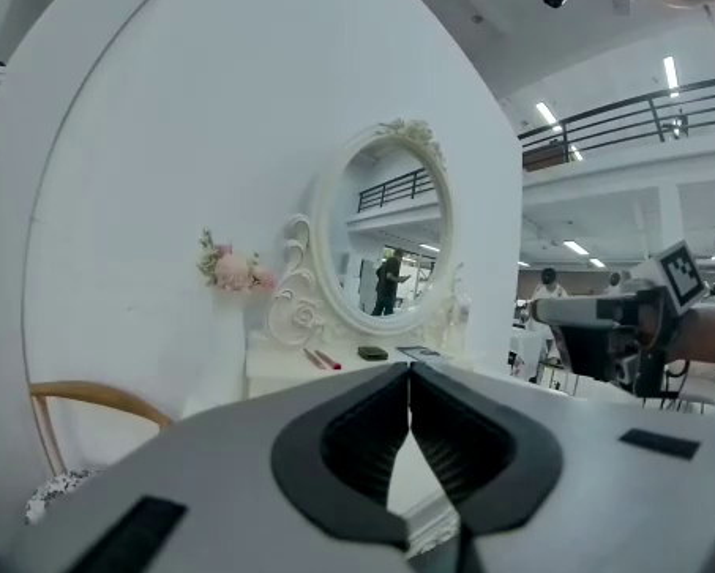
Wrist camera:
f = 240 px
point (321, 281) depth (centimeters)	60.8
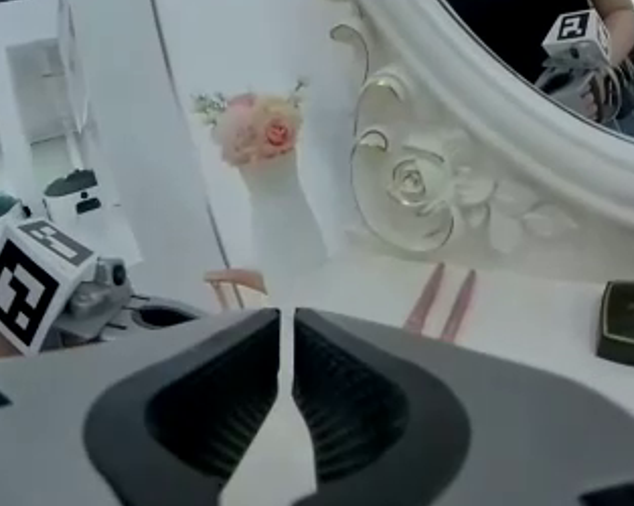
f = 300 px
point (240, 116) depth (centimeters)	30.7
